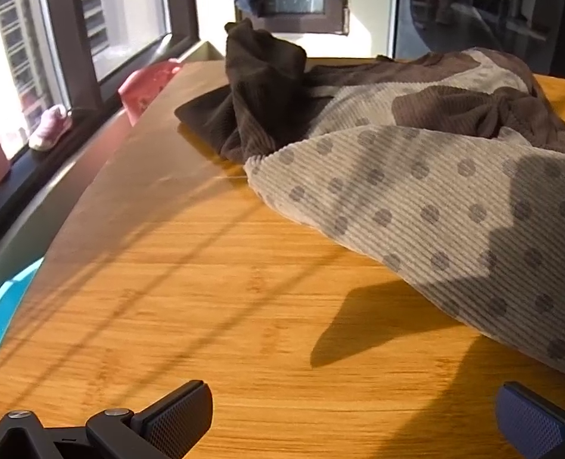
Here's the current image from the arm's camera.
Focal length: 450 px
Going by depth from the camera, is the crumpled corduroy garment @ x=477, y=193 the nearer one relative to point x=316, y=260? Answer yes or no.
yes
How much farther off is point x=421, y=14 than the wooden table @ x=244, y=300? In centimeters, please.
around 118.0 cm
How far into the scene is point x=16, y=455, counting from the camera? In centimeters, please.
around 7.5 cm
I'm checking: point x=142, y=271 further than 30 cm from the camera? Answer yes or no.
no
